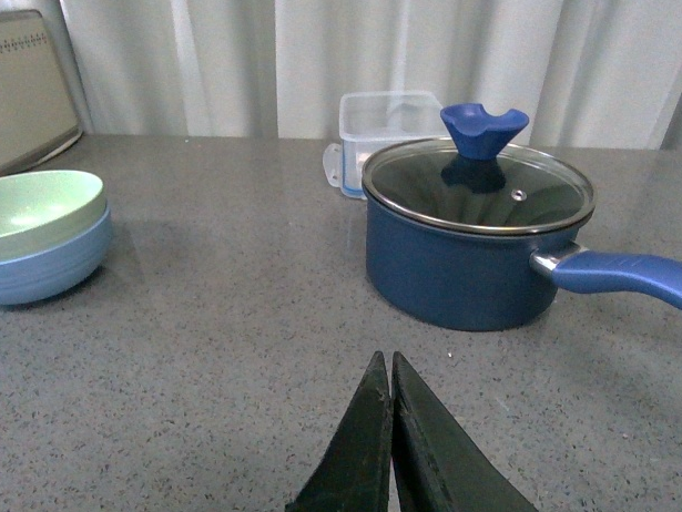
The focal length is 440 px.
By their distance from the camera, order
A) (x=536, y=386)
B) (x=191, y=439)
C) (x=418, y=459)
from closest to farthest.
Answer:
(x=418, y=459) → (x=191, y=439) → (x=536, y=386)

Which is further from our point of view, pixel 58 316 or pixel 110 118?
pixel 110 118

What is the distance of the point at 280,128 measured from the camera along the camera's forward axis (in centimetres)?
69.9

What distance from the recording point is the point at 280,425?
0.25 m

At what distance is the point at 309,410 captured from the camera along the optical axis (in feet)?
0.84

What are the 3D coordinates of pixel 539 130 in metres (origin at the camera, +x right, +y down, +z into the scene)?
(0.309, -0.196, 0.689)

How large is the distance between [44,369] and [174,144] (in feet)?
1.54

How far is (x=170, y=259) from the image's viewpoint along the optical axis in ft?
1.30

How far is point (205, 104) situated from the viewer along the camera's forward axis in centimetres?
68.3

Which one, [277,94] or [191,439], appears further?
[277,94]

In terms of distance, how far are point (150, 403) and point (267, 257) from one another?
17.1 centimetres

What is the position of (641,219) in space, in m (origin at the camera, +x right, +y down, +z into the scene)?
(0.324, -0.039, 0.473)

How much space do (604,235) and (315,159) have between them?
36.7 cm

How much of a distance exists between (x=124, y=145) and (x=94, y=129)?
0.282 ft

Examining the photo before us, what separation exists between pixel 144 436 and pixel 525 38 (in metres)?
0.64

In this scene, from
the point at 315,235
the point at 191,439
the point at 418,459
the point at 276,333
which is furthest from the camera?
the point at 315,235

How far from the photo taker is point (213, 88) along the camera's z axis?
664mm

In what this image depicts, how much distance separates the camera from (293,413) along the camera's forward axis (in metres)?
0.26

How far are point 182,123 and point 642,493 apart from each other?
0.72 metres

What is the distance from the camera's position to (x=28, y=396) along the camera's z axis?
0.27 meters

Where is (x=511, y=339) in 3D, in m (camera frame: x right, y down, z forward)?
(0.120, 0.059, 0.309)

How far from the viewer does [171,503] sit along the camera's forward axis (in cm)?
21.0

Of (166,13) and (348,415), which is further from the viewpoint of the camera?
(166,13)
